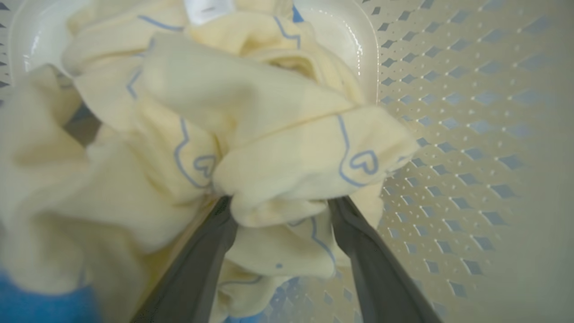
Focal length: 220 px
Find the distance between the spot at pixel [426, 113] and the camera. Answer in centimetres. approximately 18.2cm
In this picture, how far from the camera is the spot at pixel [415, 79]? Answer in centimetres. approximately 17.4cm
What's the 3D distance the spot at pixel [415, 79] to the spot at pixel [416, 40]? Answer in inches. approximately 1.2in
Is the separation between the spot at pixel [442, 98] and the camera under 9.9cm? no
